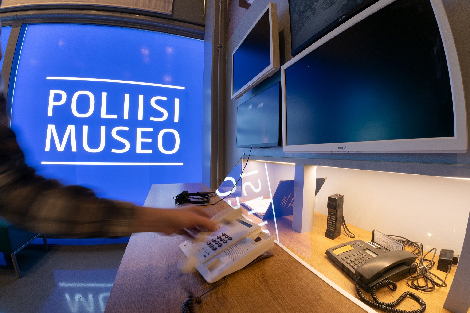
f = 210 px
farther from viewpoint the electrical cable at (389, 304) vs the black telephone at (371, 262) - the black telephone
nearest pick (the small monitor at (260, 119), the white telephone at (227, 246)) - the white telephone
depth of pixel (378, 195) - 72 cm
